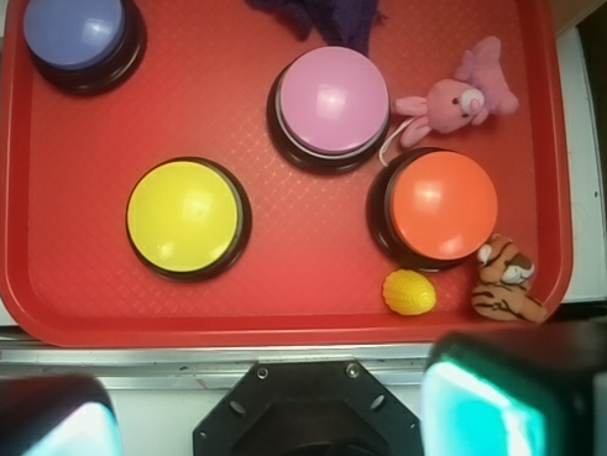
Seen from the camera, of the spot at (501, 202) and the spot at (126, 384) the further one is the spot at (501, 202).
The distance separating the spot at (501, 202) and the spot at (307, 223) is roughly 144 millimeters.
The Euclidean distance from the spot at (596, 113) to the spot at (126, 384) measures 411 millimeters.
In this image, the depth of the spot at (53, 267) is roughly 269 millimeters.
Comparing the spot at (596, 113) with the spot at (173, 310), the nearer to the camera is the spot at (173, 310).
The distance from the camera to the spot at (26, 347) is 260 millimeters.
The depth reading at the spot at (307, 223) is 288 millimeters.
